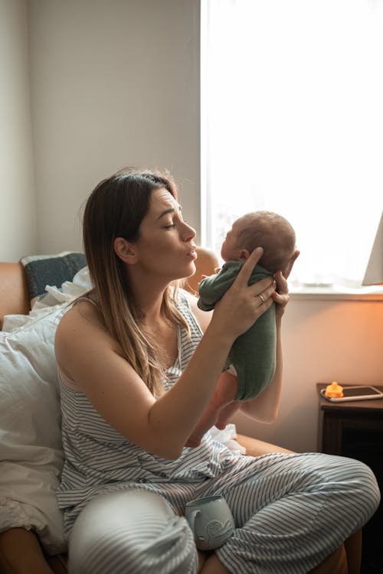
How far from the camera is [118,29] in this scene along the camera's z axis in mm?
2248

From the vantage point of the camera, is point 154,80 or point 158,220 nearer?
point 158,220

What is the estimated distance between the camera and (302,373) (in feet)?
7.50

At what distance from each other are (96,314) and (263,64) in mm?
1374

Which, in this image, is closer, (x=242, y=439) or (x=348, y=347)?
(x=242, y=439)

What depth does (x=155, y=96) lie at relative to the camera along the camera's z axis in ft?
7.39

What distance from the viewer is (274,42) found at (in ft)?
7.06

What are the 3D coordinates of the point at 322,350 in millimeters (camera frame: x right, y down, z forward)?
(544, 263, 2264)

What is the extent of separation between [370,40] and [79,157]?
4.14 feet

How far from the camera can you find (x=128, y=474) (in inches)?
52.0

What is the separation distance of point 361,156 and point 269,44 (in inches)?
22.7

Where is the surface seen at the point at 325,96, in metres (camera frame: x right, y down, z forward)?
(0.53, -0.75, 2.14)

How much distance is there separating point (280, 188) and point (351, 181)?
0.28 m

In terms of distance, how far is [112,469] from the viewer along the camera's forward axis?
1.32m

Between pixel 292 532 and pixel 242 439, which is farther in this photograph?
pixel 242 439

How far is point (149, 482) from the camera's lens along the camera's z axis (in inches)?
52.9

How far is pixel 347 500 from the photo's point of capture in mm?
1192

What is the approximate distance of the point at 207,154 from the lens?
2301mm

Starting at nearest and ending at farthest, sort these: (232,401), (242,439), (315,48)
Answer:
(232,401) → (242,439) → (315,48)

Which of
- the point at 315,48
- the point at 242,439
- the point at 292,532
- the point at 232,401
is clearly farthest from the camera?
the point at 315,48

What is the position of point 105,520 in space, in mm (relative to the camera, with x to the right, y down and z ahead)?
(-173, 469, 1093)

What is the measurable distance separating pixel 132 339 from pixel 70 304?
27cm

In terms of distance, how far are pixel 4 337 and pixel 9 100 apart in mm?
1119
